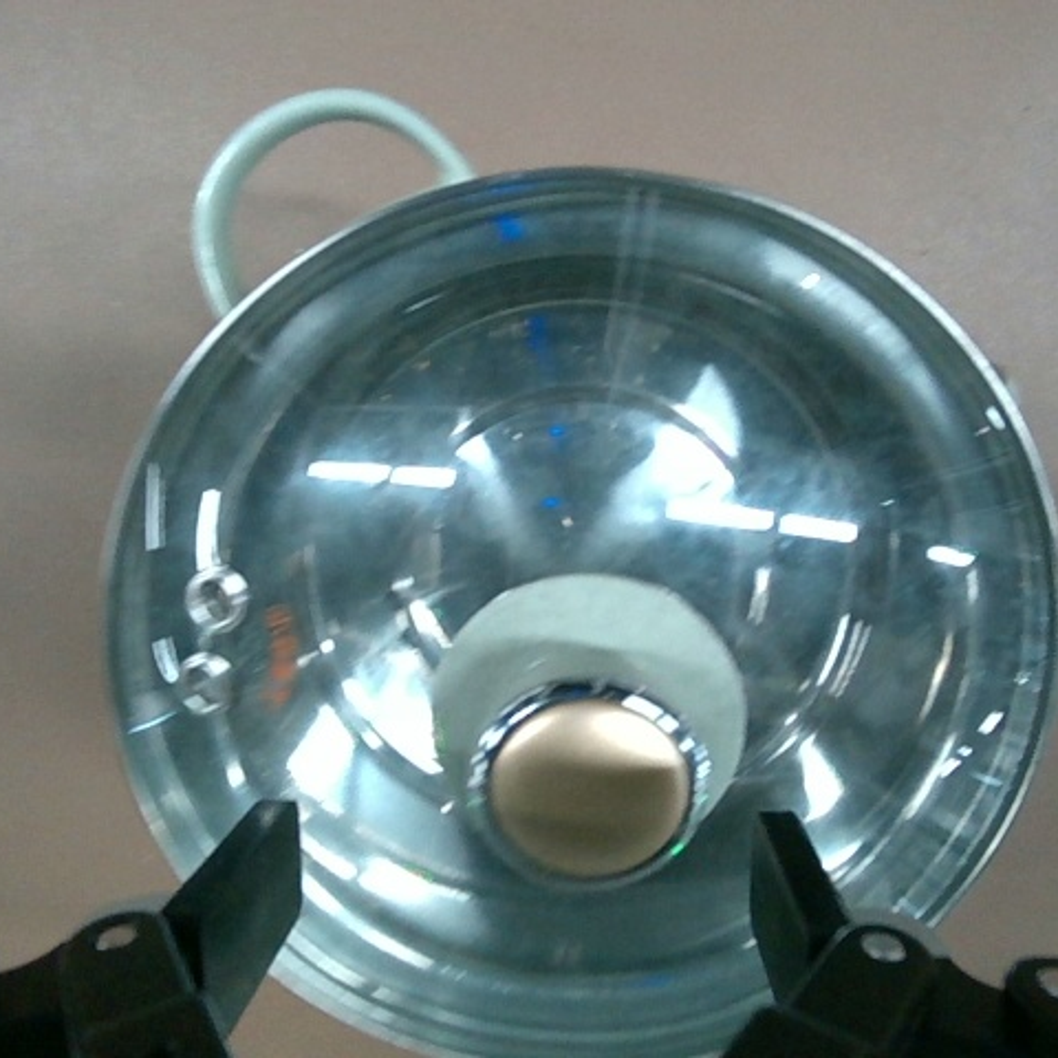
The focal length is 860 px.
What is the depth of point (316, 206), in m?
0.315
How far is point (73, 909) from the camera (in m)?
0.378
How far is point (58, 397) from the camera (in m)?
0.328
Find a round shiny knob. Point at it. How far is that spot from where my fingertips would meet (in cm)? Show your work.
Where the fingertips would meet: at (526, 861), depth ≈ 16.4 cm
Round shiny knob: at (594, 776), depth ≈ 15.5 cm
Ahead = object depth - fingertip depth = 15.5 - 16.4 = -0.9 cm
Right of the fingertips ≈ 1.3 cm
Down from the fingertips ≈ -1.9 cm
Total distance = sqrt(ahead^2 + right^2 + down^2) = sqrt((-0.9)^2 + 1.3^2 + (-1.9)^2) = 2.5 cm
